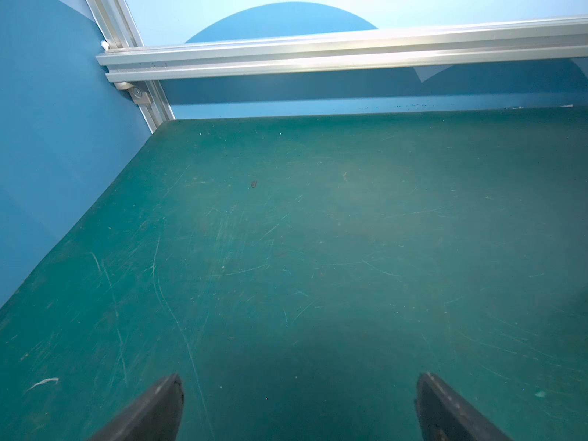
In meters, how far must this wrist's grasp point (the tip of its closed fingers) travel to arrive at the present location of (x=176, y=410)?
0.045

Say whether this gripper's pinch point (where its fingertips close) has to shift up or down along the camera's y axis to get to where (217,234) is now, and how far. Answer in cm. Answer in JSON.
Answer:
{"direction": "up", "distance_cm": 4.3}

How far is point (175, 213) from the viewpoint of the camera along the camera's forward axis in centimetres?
26.0

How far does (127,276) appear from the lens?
21.2cm

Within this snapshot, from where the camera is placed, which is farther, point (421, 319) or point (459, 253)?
point (459, 253)

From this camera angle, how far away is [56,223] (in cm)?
28.0

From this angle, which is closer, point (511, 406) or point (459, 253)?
point (511, 406)

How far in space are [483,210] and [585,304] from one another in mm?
91

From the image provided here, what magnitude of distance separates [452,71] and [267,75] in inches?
9.82

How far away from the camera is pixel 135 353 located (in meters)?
0.168

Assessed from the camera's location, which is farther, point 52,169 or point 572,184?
point 52,169

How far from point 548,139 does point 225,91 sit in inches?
16.32

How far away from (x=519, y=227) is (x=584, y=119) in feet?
0.706

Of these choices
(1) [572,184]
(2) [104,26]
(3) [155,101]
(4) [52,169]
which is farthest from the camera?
(3) [155,101]

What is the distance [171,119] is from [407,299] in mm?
425

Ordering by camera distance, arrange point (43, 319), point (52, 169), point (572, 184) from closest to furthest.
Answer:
point (43, 319), point (572, 184), point (52, 169)

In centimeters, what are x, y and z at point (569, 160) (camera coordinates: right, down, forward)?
(28.6, -5.8, 25.2)

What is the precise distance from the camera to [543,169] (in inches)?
9.75

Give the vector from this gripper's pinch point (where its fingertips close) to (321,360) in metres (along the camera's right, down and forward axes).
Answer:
(0.016, 0.028, 0.060)

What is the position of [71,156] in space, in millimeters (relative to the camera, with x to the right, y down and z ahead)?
(-262, -70, 301)

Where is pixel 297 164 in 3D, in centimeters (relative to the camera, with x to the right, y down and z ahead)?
(0.4, -6.1, 29.5)

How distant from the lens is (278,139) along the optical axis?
1.102 feet

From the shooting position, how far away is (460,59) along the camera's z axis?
286 millimetres

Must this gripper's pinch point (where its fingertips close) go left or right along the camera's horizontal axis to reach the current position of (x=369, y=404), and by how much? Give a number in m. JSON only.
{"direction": "right", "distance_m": 0.041}

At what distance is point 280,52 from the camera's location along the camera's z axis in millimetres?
313

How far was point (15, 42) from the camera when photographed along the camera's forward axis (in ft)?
0.840

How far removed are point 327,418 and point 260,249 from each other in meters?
0.126
